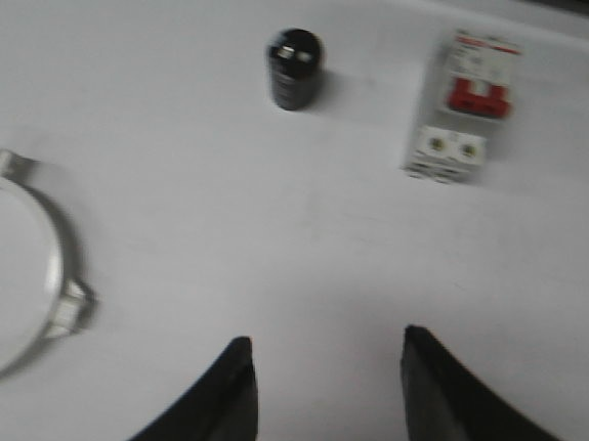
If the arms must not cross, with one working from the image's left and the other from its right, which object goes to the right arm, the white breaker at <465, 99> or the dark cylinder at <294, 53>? the white breaker
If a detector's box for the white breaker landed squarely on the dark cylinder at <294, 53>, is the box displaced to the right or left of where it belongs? left
